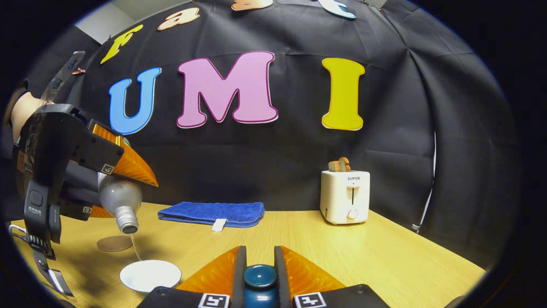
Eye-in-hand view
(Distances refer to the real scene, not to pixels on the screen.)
Operator: dist the spot at pixel (301, 139) to the spot at pixel (221, 178)?
Robot: 13.8 in
Operator: Quick one: depth of the spot at pixel (221, 178)?
Robot: 26.0 in
Operator: Check whether the distance from the camera to the spot at pixel (267, 50) is below 10 in.
Robot: Nope
Operator: Find the real distance, not the image one, between the spot at pixel (318, 137) and the spot at pixel (267, 50).
Robot: 17.4 in
Operator: Based on this photo, what's the distance between the spot at pixel (234, 136) and the spot at pixel (291, 104)?
Robot: 9.9 in
